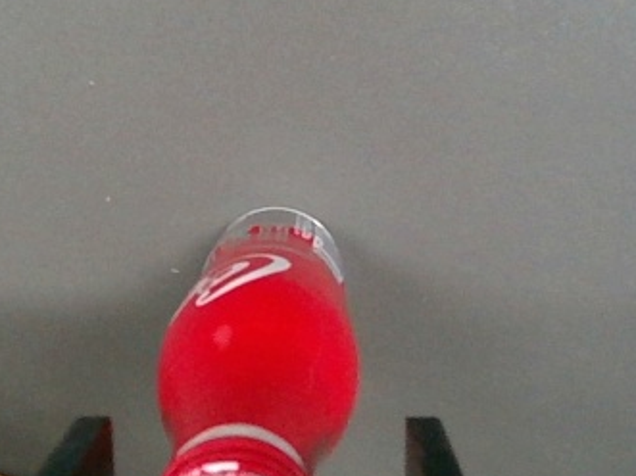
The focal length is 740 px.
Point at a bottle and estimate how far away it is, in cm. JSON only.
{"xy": [258, 367], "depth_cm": 16.1}
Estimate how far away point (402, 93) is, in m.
0.288
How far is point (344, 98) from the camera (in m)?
0.288
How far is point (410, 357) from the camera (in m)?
0.305
